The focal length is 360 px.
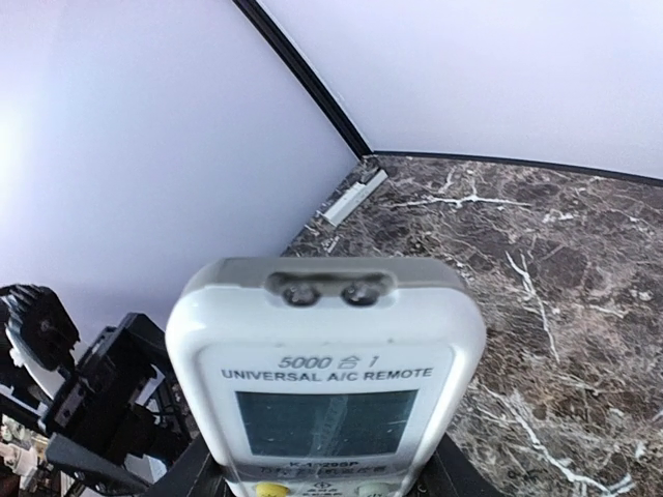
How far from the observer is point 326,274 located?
5.9cm

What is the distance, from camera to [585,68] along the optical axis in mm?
323

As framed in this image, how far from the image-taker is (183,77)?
61.4 cm

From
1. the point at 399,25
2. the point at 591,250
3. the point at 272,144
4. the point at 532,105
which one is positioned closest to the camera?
the point at 591,250

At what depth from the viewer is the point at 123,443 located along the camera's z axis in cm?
20.2

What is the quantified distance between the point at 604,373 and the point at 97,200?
0.806 meters

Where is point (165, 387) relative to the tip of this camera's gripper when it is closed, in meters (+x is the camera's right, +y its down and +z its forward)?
(-0.334, 0.242, 0.574)

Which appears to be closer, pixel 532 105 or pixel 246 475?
pixel 246 475

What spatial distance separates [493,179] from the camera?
524 mm

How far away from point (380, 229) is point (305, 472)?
1.853 feet

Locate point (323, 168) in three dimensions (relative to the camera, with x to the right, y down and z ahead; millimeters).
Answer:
(5, -194, 836)

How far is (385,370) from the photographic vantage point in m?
0.057

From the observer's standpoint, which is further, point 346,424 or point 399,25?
point 399,25

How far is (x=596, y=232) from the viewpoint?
356mm

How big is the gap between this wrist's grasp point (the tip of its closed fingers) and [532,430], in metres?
0.304

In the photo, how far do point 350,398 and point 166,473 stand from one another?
1.88 inches

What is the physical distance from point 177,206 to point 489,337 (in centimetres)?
59.7

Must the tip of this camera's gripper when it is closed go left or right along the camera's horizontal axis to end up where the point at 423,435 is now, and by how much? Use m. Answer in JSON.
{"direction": "right", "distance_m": 0.022}

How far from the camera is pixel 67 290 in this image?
0.578 m

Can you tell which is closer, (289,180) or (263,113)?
(263,113)

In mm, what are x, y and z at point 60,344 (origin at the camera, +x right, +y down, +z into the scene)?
(-167, 61, 179)

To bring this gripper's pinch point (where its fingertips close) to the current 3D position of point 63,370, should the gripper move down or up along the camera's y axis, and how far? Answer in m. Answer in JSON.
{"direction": "down", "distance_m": 0.035}

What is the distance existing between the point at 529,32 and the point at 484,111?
0.584 feet

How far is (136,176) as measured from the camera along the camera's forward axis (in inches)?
24.08

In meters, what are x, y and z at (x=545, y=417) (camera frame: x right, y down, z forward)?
(0.221, 0.167, 0.276)

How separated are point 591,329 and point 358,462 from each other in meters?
0.360

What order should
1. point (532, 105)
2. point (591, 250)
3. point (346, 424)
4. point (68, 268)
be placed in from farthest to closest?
point (68, 268)
point (532, 105)
point (591, 250)
point (346, 424)
